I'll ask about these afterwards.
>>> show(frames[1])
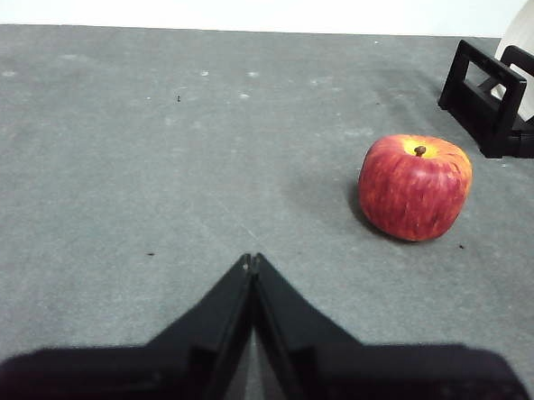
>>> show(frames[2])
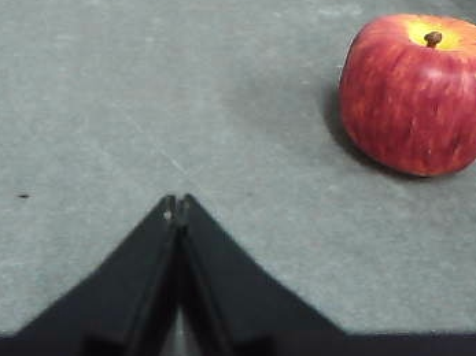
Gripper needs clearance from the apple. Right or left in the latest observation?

Left

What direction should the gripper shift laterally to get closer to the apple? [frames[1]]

Right

